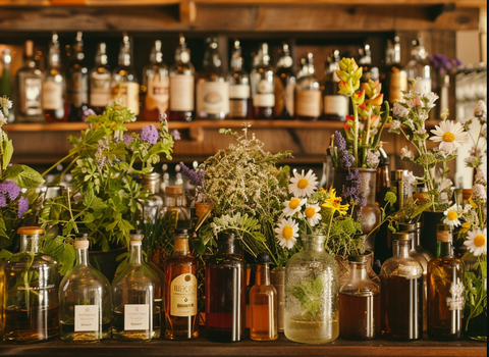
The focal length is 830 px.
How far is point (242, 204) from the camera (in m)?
1.407
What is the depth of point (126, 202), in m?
1.472
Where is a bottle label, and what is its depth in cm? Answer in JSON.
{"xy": [183, 296], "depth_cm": 135.3}
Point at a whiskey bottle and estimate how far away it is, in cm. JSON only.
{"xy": [180, 290], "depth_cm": 135.3}
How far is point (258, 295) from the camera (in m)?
1.370
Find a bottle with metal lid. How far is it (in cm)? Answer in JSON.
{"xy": [31, 292], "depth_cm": 134.9}
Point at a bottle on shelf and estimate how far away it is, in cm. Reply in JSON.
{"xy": [136, 297], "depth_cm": 135.5}
